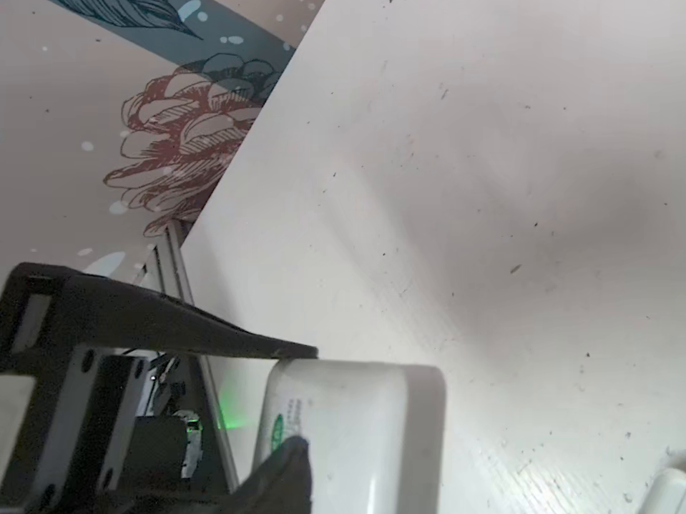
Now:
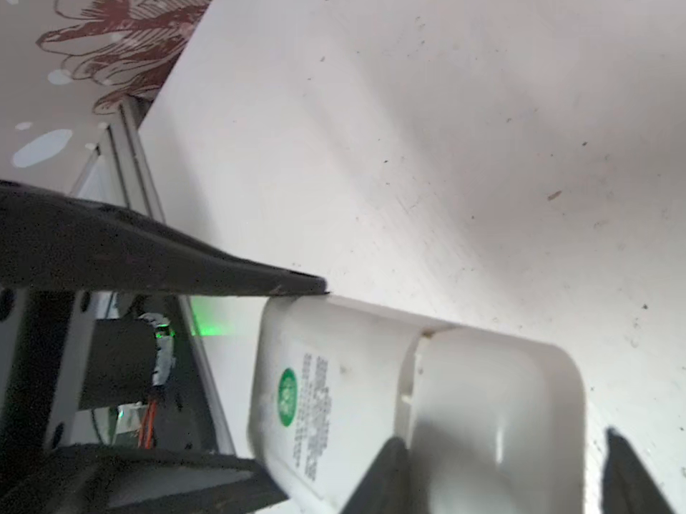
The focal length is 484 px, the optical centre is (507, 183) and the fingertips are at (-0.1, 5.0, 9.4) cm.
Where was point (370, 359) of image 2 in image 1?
[325, 390]
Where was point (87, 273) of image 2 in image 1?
[143, 338]
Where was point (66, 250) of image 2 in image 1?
[131, 321]
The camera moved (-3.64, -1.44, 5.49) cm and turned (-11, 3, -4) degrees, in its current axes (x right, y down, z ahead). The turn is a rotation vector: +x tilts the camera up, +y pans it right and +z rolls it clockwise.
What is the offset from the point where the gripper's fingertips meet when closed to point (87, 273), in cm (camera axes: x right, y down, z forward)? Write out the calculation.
Match in image 1: (143, 338)
Lens distortion: small, but non-square pixels can throw off triangulation
Estimated depth: about 12.4 cm
Right of the camera = (x - centre x) * depth / focal length = (87 - 507) * 12.4 / 484 = -10.8 cm
Down from the camera = (y - centre y) * depth / focal length = (273 - 183) * 12.4 / 484 = 2.3 cm
Offset = (right, down, depth) - fingertips = (-10.8, 2.3, 12.4) - (-0.1, 5.0, 9.4) = (-10.7, -2.7, 3.0) cm
Would the fingertips close on that exact spot? no
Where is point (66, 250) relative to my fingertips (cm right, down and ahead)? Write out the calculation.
Match in image 1: (131, 321)
Lens distortion: small, but non-square pixels can throw off triangulation
Estimated depth: about 12.2 cm
Right of the camera = (x - centre x) * depth / focal length = (66 - 507) * 12.2 / 484 = -11.1 cm
Down from the camera = (y - centre y) * depth / focal length = (250 - 183) * 12.2 / 484 = 1.7 cm
Offset = (right, down, depth) - fingertips = (-11.1, 1.7, 12.2) - (-0.1, 5.0, 9.4) = (-11.0, -3.3, 2.8) cm
Would the fingertips close on that exact spot? no
